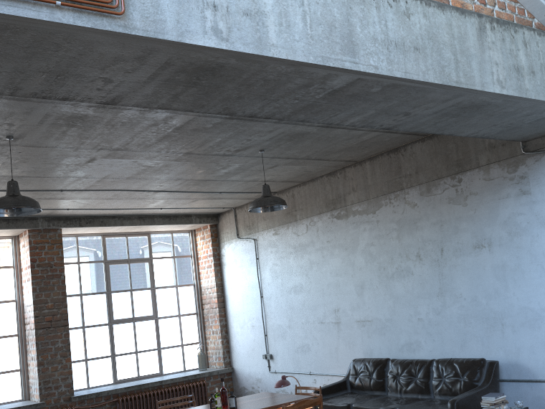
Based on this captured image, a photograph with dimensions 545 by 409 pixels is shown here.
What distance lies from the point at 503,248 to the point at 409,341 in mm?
2014

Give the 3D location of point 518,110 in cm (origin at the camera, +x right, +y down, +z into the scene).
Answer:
(221, -85, 564)

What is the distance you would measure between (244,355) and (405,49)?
8742 mm

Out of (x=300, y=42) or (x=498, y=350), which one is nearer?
(x=300, y=42)

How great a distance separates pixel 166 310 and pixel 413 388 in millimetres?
6361

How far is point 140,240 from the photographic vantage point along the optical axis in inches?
507

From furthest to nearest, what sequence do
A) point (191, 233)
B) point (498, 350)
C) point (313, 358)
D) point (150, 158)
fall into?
point (191, 233)
point (313, 358)
point (150, 158)
point (498, 350)

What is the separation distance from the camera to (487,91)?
16.4 ft

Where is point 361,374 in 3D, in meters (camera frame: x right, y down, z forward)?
(1.24, 2.38, 8.78)

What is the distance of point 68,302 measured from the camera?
1190cm

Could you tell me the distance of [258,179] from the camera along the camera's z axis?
986 cm

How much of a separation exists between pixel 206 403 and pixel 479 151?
726cm

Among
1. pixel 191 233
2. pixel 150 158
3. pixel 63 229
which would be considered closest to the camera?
pixel 150 158

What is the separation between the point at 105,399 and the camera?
1114 centimetres

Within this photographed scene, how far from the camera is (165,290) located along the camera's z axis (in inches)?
511

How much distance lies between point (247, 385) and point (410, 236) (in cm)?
521

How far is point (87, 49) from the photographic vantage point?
3500mm

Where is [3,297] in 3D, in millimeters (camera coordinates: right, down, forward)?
(-4670, 1624, 11327)

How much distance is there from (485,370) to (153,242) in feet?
25.3

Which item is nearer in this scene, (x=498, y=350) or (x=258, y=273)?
(x=498, y=350)

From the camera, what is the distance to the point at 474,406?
678 centimetres

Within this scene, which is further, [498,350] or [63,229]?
[63,229]

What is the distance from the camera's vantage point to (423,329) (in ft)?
27.3
